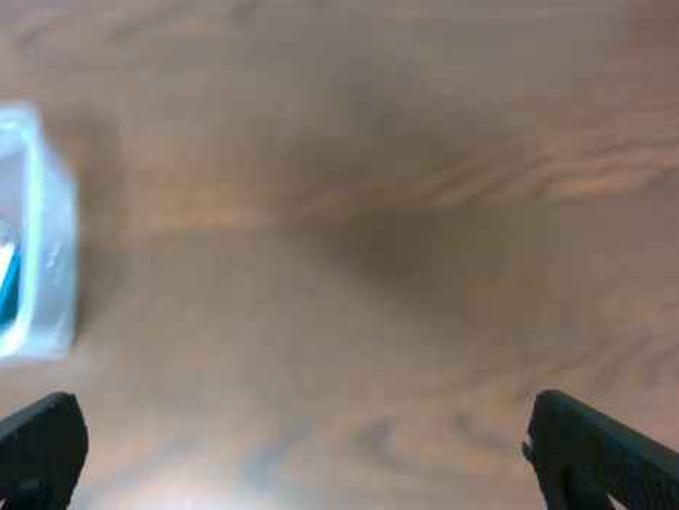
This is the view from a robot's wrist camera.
**Give me the range from the camera to pixel <542, 184>. Use centimeters. No need to be exact. Say it as you would aloud.**
Forty-seven centimetres

**distance camera pixel <3, 130>
Use centimeters. No need to be exact. Say it as you would aloud.**
Thirty-five centimetres

**Which is at a greater distance from the camera, pixel <465, 480> or pixel <513, 111>?**
Pixel <513, 111>

